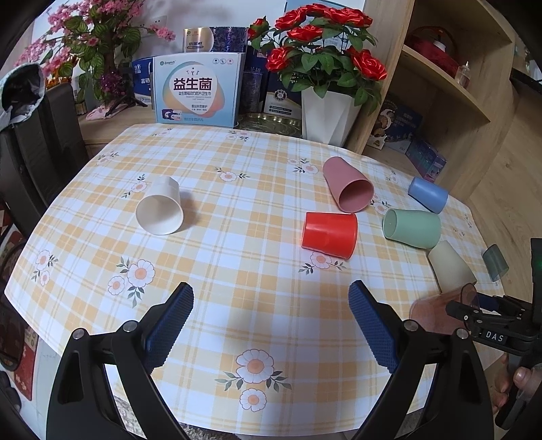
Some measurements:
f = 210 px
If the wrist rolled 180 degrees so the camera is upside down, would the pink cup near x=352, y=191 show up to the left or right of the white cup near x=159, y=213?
left
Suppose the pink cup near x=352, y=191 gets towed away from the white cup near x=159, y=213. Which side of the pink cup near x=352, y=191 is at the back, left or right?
left
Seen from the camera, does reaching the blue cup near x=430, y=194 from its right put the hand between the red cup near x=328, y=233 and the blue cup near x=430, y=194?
no
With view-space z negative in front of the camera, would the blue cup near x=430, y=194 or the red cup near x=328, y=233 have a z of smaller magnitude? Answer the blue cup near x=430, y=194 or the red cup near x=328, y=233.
the red cup
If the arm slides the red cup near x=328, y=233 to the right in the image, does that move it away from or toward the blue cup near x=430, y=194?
toward
